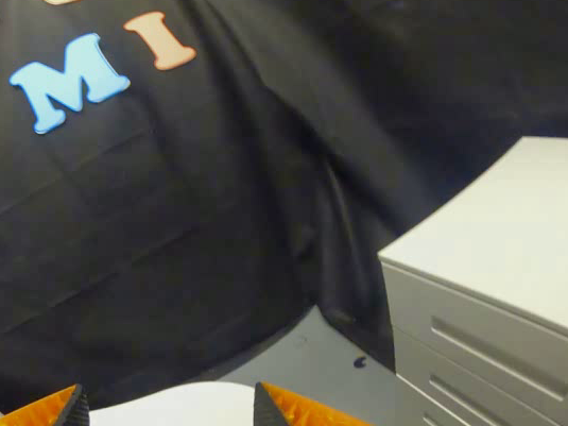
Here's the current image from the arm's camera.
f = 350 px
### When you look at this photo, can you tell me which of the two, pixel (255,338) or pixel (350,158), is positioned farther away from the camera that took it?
pixel (255,338)

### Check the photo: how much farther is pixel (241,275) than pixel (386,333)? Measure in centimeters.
approx. 20.0 centimetres

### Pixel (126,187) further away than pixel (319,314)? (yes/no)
no

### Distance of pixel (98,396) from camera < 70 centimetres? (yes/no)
no

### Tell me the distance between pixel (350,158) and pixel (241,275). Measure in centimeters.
approx. 57.8 centimetres

